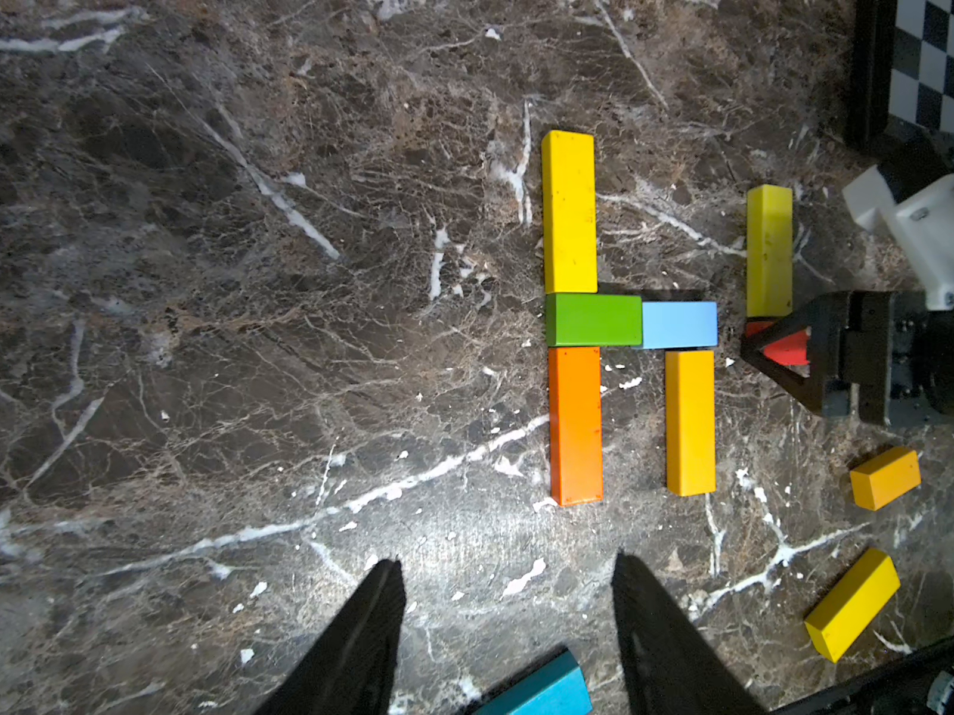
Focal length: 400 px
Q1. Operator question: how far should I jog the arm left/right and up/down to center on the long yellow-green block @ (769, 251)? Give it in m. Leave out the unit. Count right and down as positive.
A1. (0.193, -0.015)

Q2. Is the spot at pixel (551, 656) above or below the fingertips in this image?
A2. below

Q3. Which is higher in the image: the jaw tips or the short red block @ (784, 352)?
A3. the short red block @ (784, 352)

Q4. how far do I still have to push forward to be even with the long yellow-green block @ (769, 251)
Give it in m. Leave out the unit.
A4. 0.226

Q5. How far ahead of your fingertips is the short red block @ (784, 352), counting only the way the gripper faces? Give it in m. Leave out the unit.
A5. 0.179

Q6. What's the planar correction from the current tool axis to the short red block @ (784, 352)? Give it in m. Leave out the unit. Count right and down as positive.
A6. (0.191, 0.038)

